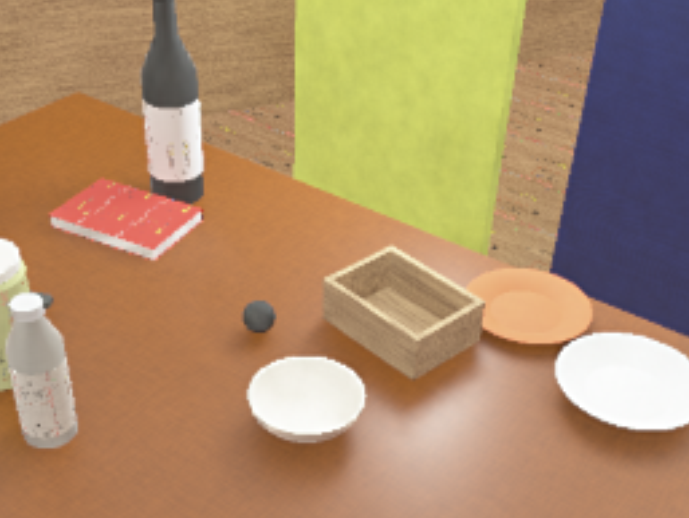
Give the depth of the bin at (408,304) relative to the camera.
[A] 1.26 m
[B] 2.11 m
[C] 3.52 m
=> A
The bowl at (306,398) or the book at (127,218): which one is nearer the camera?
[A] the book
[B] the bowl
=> B
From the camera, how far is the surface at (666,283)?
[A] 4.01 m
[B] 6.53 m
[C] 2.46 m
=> C
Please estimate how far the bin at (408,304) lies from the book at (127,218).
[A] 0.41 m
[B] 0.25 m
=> A
